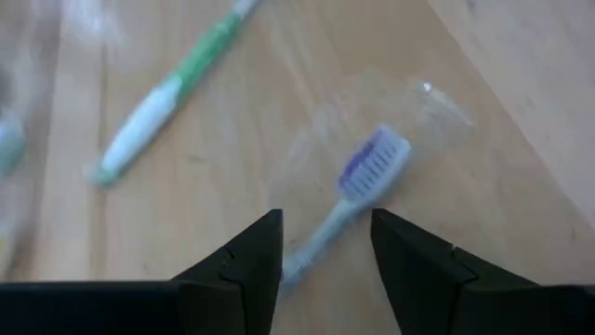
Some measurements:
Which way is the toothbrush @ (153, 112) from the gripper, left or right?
left
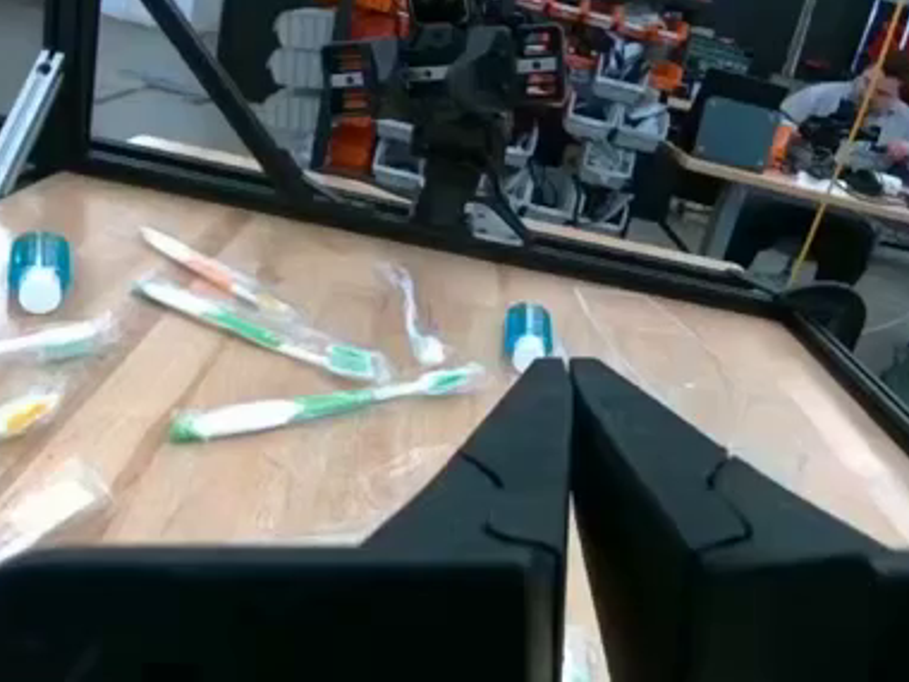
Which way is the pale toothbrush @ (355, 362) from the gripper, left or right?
left
